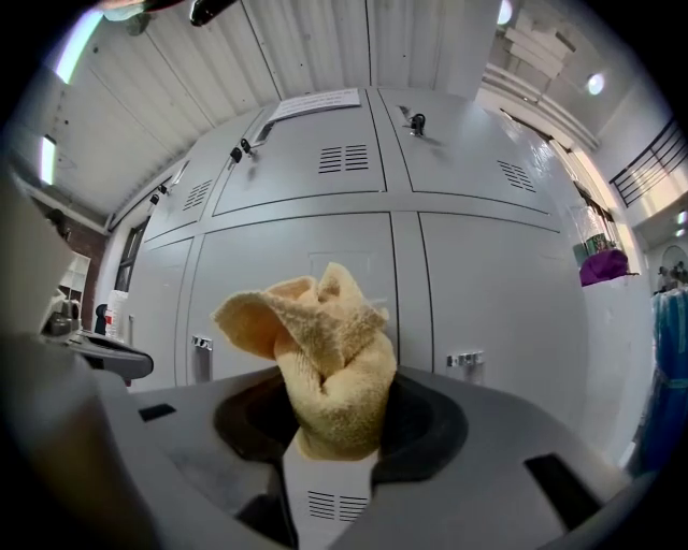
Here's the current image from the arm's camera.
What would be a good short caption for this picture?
A robotic gripper holds up a crumpled yellow cloth in front of grey metal lockers.
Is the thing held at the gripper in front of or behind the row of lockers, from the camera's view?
Front
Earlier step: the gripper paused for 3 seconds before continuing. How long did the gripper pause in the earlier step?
It paused for 3 seconds.
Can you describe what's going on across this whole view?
A wide fisheye view shows a gripper holding a bunched, pale yellow cloth in front of a bank of grey metal lockers with vents and latches. Above is a ribbed white ceiling with bright lights, and a black railing is visible at the upper right. Something purple and some hanging blue material can be seen along the right side.
Compute the depth difference, the doors at x=258, y=258 minus the cloth at x=320, y=353. Answer in a sentence.
Taking the cloth at x=320, y=353 as the reference, the doors at x=258, y=258 are farther away by 10.6 centimetres.
